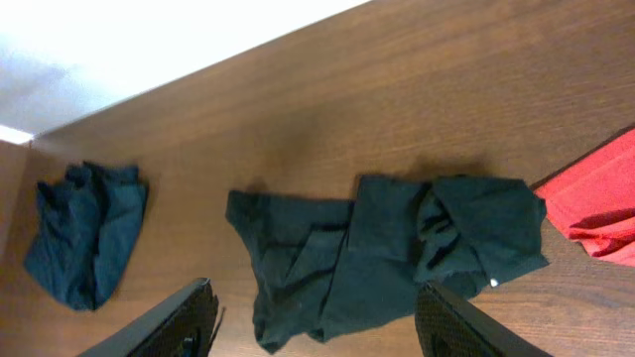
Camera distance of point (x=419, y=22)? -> 428 mm
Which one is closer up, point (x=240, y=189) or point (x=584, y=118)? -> point (x=584, y=118)
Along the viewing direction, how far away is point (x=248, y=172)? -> 501 mm
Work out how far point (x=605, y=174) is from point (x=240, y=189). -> 436 mm
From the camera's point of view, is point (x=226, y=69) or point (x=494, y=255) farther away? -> point (x=226, y=69)
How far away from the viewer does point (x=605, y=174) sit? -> 294 mm
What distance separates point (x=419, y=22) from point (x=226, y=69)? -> 339 mm
